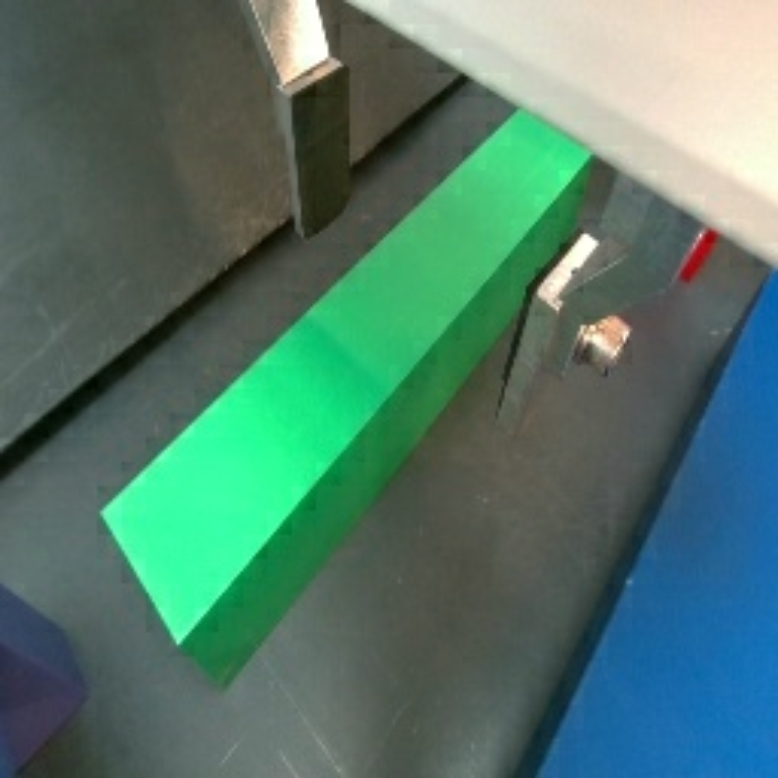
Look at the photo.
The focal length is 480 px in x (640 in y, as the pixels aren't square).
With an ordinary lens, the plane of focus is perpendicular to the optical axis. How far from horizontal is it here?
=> roughly 37 deg
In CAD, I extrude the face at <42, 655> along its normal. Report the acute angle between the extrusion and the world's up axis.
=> roughly 89 deg
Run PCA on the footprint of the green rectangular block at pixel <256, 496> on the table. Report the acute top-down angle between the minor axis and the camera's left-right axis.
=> roughly 42 deg
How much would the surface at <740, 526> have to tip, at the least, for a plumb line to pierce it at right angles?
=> roughly 0 deg
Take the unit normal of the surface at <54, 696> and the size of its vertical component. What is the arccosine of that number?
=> roughly 89 deg
